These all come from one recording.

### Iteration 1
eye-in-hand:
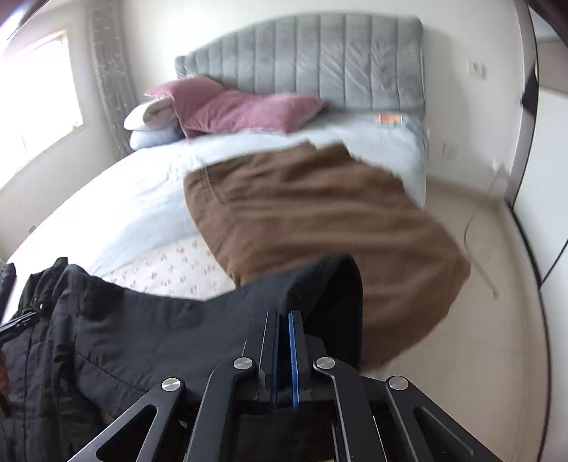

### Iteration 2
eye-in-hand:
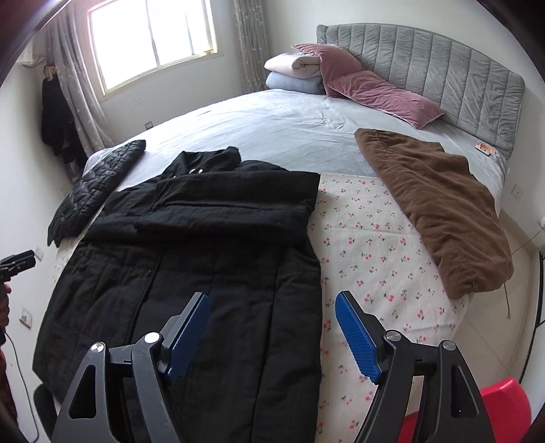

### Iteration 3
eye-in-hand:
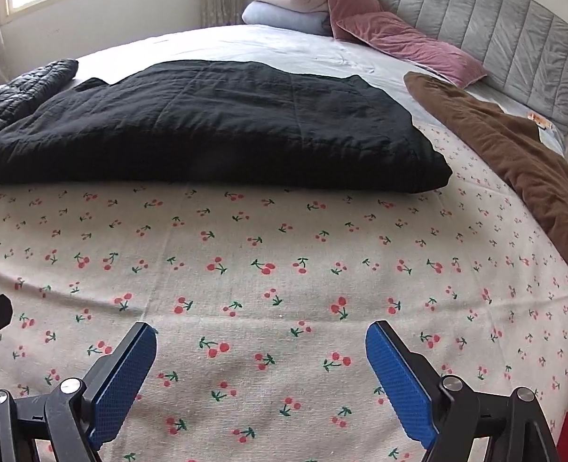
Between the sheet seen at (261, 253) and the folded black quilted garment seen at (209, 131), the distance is 128 millimeters.
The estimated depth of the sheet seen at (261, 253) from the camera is 241 millimeters.
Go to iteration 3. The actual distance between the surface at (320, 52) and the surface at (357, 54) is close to 177 millimeters.
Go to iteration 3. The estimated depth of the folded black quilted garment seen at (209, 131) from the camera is 263 millimeters.
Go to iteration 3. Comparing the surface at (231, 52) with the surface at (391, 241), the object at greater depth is the surface at (231, 52).
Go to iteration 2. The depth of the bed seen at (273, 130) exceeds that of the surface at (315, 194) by 329 millimeters.
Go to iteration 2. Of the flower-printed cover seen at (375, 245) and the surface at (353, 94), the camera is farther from the surface at (353, 94).
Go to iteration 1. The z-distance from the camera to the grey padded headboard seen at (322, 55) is 1009 millimeters.
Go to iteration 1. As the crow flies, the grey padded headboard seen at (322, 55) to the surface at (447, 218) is 1104 millimeters.
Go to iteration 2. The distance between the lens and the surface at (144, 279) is 334 millimeters.
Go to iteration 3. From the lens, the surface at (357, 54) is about 959 millimeters away.
